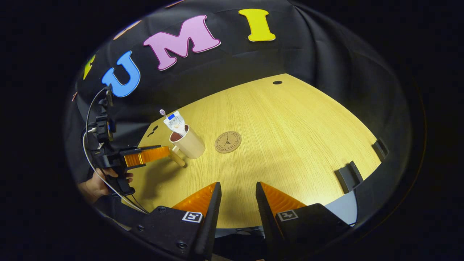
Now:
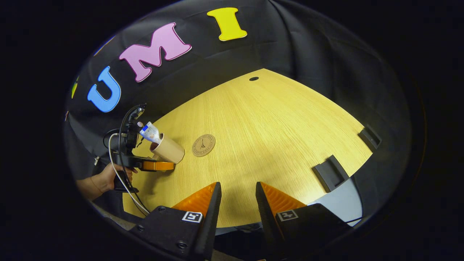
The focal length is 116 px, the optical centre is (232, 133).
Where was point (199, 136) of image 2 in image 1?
[223, 132]
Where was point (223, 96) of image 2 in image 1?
[247, 96]
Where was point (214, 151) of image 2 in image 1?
[240, 148]
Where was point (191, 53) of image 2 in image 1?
[219, 49]
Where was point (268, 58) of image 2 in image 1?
[291, 64]
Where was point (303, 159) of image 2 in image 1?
[327, 163]
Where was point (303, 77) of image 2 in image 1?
[322, 86]
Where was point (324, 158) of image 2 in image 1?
[344, 163]
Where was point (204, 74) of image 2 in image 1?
[229, 72]
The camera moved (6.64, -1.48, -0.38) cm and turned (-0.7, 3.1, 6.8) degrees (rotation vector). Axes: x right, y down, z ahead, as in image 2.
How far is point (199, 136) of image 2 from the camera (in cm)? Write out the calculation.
Same point in image 1: (223, 132)
Lens distortion: small
Corrected for the turn = (223, 132) rotated by (0.7, -3.1, -6.8) degrees = (217, 132)
Parallax in x = 217 − 199 = 18 px
Pixels from centre = 217 − 232 = -15 px
Depth = (focal length × move right − pixels from centre × move ahead) ÷ parallax = (116 × 6.64 − (-15) × (-0.38)) ÷ 18 = (770.24 − 5.7) ÷ 18 = 764.54 ÷ 18 = 42.5 cm
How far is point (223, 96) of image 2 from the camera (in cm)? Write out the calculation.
Same point in image 1: (247, 96)
Lens distortion: too large to triangulate
Estimated depth ≈ 55.5 cm
